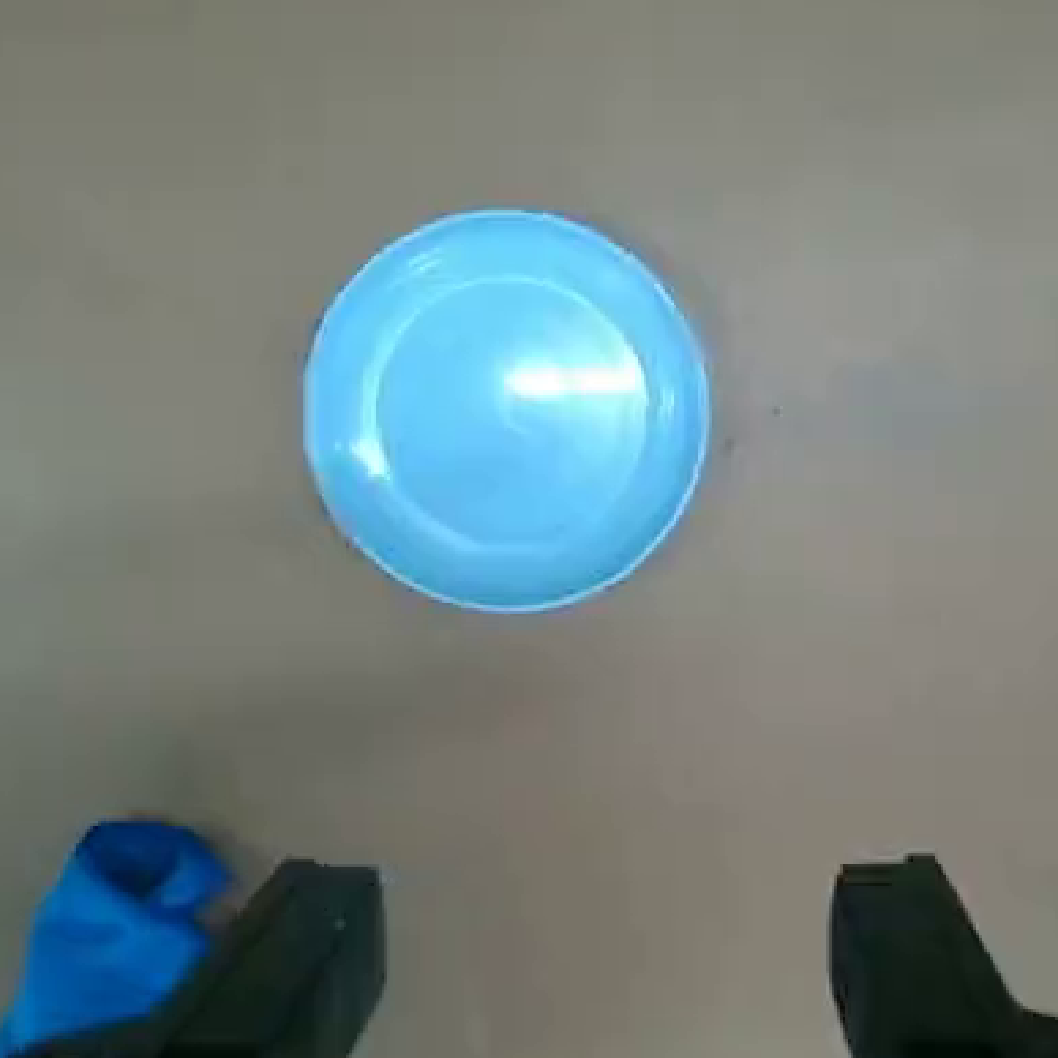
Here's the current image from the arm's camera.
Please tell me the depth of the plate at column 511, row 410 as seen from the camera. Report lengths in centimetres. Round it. 54 centimetres
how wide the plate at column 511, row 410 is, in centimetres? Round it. 20 centimetres
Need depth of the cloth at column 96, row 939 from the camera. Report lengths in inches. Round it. 20 inches
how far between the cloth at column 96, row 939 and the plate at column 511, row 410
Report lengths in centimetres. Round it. 33 centimetres
